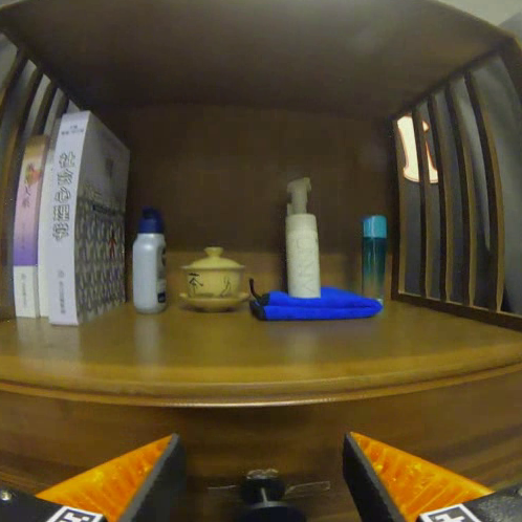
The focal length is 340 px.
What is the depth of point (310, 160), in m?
0.519
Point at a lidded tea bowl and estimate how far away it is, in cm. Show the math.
Location: (214, 280)
Endpoints: (183, 279), (247, 279)
Size in pixels = 247 - 183 = 64 px
Actual size: about 7.8 cm
Depth = focal length * actual size / size in pixels = 340 * 7.8 / 64 = 41.4 cm
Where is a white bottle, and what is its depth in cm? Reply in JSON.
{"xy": [149, 265], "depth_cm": 37.9}
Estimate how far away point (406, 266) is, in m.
0.531
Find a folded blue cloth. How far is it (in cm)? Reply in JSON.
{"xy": [318, 304], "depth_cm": 37.3}
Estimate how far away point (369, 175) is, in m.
0.536
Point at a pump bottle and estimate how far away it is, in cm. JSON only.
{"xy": [302, 245], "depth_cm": 44.5}
